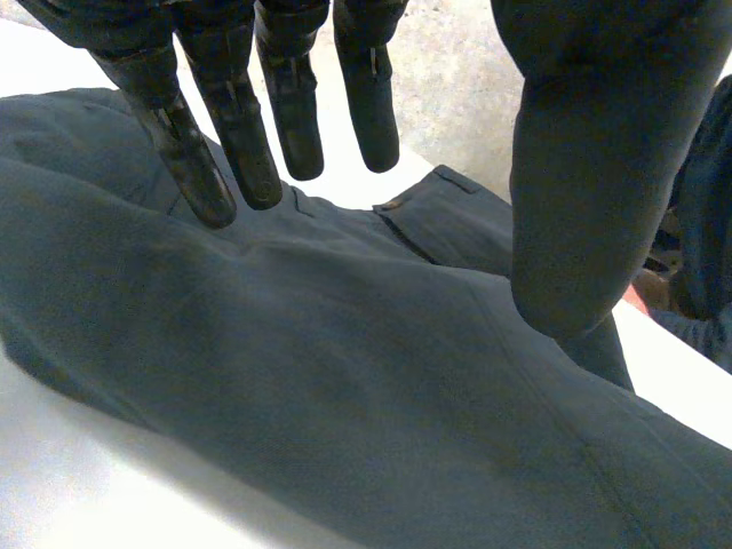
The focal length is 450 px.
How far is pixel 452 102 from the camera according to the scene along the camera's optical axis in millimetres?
1051

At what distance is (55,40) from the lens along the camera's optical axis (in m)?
0.55

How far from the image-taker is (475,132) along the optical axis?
116.5cm

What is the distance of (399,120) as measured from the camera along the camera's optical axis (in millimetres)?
991

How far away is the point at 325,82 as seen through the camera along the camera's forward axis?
83.1cm

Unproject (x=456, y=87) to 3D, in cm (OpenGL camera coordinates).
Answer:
(20.7, 44.0, -102.9)

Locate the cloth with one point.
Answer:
(342, 378)

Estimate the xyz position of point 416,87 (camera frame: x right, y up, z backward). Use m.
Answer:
(0.107, 0.410, -0.961)

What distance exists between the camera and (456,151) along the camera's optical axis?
117.2 cm

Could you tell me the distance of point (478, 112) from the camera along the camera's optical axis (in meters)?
1.13

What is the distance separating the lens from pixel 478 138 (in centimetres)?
119.1
